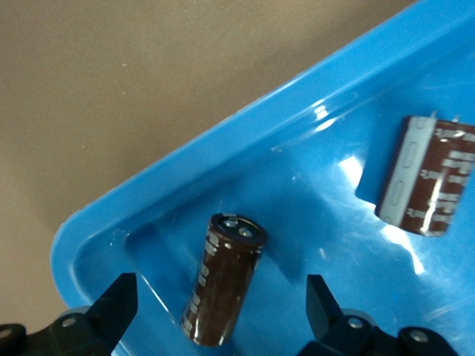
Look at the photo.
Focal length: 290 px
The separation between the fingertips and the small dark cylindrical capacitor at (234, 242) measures 0.053 m.
